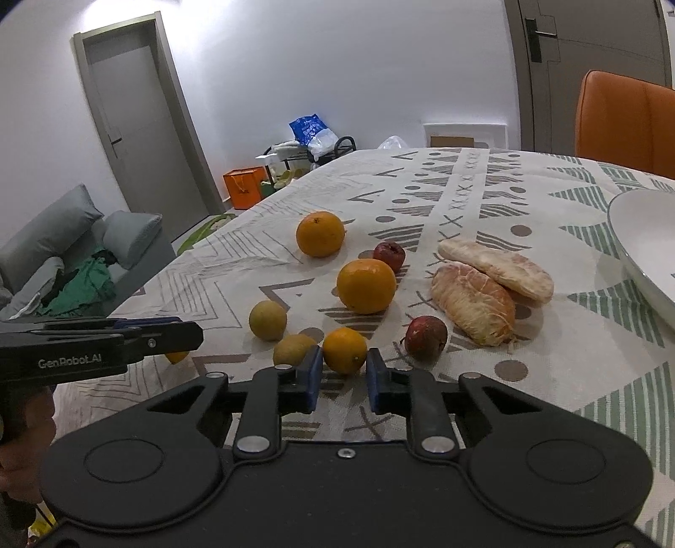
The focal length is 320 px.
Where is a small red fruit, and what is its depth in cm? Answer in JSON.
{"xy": [387, 252], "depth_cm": 22.9}
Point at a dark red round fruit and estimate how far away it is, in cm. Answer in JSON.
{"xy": [425, 339], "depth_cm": 15.7}
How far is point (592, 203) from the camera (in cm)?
24.8
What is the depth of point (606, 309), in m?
0.153
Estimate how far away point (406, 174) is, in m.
0.399
